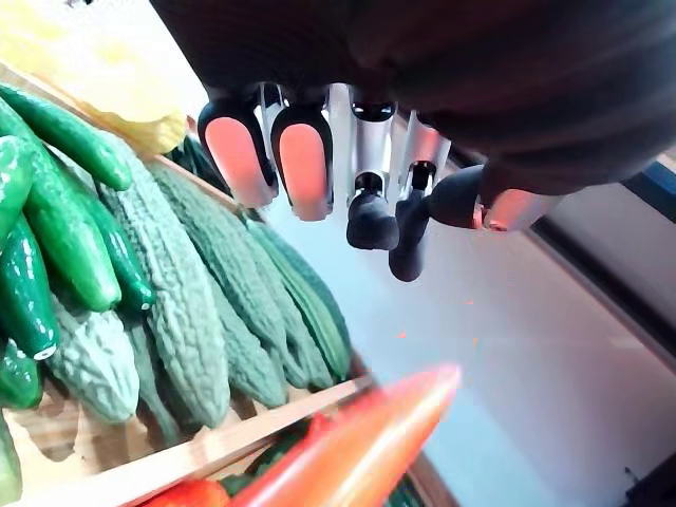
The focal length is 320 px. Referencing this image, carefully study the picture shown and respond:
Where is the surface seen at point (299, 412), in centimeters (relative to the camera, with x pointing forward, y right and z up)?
(28.2, -4.2, -13.2)

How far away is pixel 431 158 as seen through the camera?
131 millimetres

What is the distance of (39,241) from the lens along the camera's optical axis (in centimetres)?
16.9

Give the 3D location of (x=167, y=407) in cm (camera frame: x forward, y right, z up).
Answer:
(20.7, -11.7, -9.4)

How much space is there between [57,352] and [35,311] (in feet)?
0.084

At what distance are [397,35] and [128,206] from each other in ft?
0.798

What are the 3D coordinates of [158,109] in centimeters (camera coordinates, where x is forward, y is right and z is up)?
(36.9, -21.7, 17.8)

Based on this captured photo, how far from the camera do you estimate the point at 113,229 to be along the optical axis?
20.9 cm

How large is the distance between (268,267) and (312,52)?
29.6 centimetres

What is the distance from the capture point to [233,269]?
1.005 feet

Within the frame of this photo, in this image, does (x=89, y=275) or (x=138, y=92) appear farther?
(x=138, y=92)

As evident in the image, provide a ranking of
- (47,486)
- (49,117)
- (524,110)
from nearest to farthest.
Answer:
(524,110) < (47,486) < (49,117)

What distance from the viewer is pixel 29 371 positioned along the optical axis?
0.153 m

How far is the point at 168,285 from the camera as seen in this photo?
0.208 m

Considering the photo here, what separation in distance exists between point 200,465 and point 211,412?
2.8 centimetres

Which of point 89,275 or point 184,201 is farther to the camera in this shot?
point 184,201

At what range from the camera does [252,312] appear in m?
0.296

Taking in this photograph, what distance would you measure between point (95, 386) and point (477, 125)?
207 millimetres

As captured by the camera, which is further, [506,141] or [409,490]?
[409,490]

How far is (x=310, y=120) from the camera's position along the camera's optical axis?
3.36 inches

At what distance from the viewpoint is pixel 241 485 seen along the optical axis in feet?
0.689

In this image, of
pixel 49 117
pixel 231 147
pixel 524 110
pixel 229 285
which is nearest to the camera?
pixel 524 110

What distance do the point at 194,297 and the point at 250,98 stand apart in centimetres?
16.1
